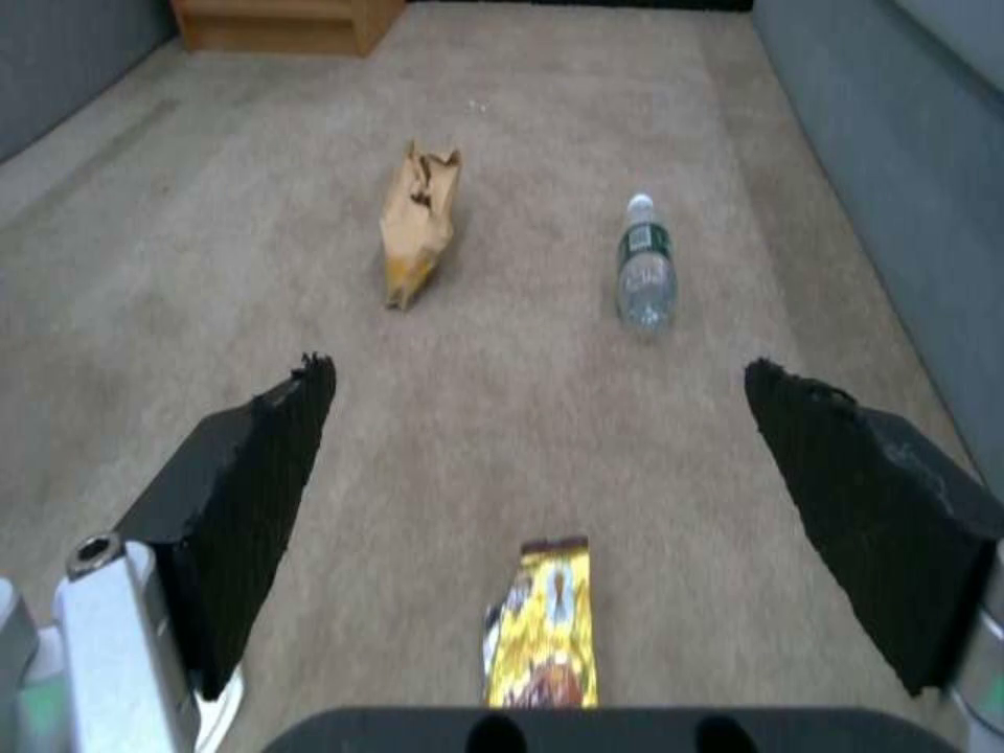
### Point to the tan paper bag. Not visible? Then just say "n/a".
[419, 221]

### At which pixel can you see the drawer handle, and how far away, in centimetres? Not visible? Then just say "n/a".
n/a

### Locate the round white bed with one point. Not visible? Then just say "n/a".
n/a

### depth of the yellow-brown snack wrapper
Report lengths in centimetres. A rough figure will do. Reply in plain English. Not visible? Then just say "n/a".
I'd estimate 33 cm.

